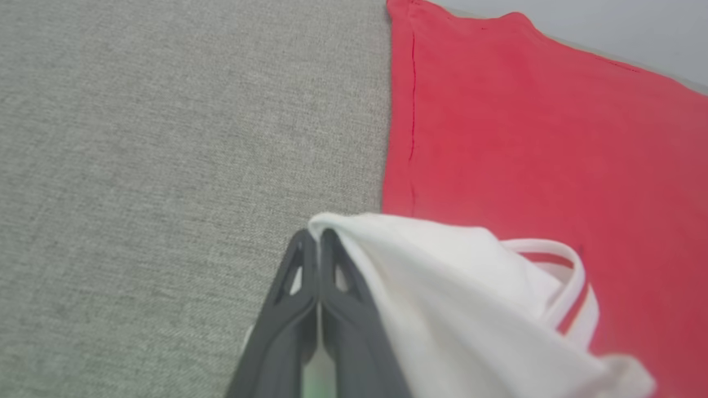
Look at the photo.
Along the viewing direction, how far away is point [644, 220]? 7 in.
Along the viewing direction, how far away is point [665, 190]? 8 in.
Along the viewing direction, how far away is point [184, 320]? 5 in.
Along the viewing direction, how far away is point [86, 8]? 9 in.
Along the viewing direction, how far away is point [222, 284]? 5 in.
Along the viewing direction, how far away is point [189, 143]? 7 in.
